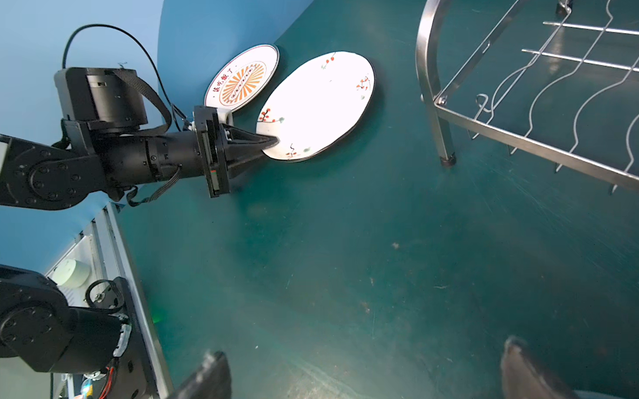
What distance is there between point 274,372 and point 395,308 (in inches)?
5.29

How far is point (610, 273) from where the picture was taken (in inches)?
7.40

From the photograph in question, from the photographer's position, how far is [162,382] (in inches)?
14.01

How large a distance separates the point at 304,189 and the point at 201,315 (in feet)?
0.629

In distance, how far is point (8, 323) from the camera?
0.308m

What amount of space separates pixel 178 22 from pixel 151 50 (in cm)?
6.8

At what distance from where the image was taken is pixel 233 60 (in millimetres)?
647

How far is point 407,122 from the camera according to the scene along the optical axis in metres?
0.356

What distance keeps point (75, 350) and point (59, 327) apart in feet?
0.118

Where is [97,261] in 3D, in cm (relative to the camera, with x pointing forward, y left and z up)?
(55.8, 37.5, -10.0)

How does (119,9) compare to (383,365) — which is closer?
(383,365)

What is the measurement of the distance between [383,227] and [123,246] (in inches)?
18.18

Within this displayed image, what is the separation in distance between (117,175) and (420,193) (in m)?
0.342

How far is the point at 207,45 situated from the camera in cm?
61.4

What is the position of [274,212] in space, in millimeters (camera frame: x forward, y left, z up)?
(400, 56, -16)

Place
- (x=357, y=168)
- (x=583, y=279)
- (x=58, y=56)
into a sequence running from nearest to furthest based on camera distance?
1. (x=583, y=279)
2. (x=357, y=168)
3. (x=58, y=56)

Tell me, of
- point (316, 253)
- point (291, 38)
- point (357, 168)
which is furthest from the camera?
point (291, 38)

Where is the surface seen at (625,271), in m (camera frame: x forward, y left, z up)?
(0.184, -0.221, -0.049)

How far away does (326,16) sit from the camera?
1.968ft

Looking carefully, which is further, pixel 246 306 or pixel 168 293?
pixel 168 293

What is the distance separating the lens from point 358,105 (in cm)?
39.5

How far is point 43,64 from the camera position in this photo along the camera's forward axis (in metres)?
0.505
